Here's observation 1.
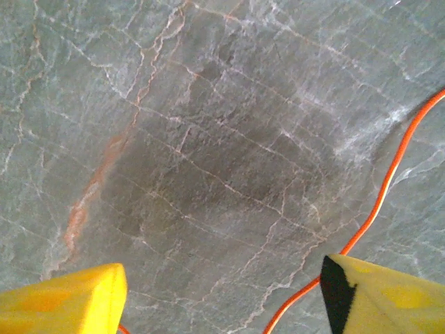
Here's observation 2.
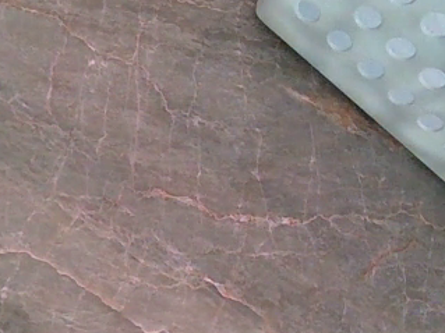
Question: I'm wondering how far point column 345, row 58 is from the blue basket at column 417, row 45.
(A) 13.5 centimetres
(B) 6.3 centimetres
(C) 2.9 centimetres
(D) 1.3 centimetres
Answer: C

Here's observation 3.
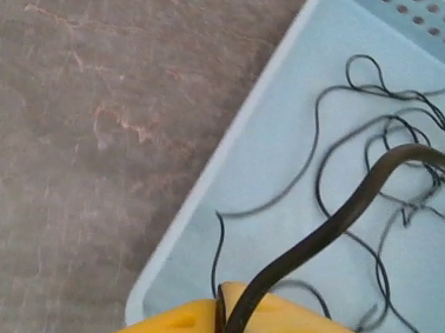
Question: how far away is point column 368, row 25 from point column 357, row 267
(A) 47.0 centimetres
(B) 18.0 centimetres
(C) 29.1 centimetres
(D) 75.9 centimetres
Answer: B

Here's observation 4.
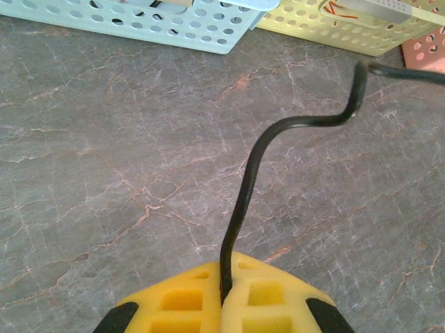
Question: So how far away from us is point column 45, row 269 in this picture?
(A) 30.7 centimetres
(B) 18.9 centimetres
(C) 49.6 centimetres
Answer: B

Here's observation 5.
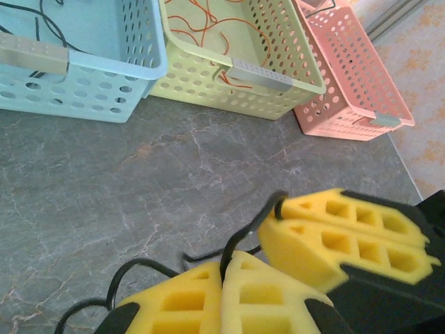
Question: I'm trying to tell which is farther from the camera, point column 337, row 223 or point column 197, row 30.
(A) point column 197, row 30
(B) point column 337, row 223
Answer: A

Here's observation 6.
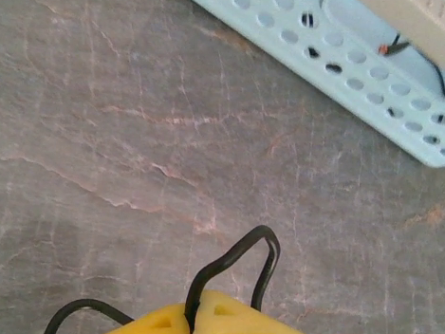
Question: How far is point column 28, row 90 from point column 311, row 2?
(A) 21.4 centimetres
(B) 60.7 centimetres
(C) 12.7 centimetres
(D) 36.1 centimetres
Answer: C

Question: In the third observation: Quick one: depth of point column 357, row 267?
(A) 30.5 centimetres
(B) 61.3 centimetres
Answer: A

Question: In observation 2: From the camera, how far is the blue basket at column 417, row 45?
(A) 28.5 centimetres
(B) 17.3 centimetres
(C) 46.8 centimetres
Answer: B

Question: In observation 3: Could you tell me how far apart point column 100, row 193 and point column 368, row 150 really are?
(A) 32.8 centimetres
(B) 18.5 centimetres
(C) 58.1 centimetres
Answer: B

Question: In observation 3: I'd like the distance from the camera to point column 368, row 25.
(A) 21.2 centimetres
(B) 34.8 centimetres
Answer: B

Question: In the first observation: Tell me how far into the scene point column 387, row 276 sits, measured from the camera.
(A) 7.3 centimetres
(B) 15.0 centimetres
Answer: A

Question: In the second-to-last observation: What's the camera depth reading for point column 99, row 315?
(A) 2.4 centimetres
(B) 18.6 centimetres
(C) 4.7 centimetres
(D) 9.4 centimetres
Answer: B

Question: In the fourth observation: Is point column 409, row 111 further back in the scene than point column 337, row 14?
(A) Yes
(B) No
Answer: A

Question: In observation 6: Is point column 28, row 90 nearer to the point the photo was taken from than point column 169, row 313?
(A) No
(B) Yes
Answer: A

